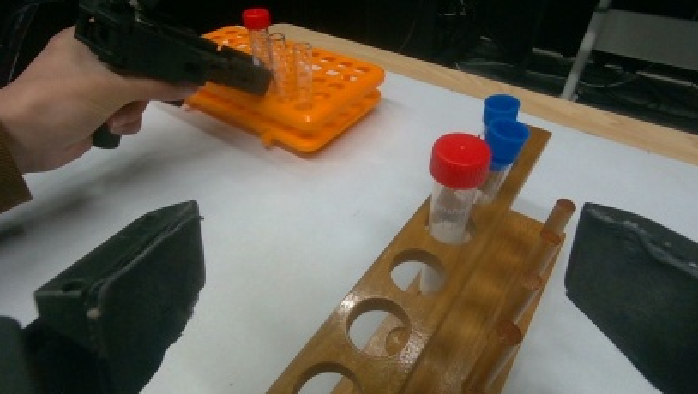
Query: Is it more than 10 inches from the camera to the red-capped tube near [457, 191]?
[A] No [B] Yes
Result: A
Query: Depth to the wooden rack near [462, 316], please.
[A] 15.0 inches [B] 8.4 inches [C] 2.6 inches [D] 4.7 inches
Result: B
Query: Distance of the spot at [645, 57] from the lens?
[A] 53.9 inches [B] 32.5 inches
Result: A
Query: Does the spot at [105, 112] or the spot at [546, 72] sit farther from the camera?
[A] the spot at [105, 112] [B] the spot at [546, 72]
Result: B
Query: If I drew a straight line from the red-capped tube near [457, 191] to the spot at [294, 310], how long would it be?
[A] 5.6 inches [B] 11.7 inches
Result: A
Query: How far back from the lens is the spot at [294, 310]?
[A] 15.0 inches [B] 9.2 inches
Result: B
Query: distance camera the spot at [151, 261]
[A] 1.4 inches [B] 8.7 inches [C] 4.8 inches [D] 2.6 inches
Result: D
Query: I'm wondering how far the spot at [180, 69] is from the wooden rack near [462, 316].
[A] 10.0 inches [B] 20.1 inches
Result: A
